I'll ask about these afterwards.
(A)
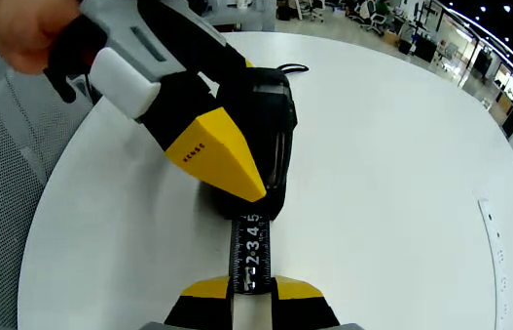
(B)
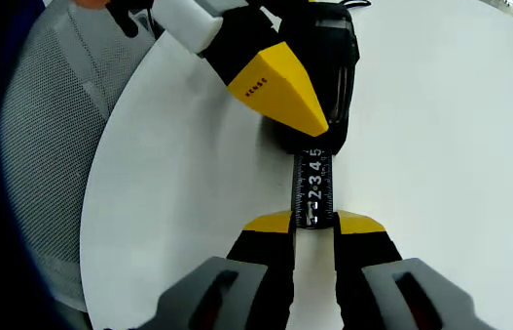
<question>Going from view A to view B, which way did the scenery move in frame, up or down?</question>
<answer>up</answer>
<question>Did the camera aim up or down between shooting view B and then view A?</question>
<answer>up</answer>
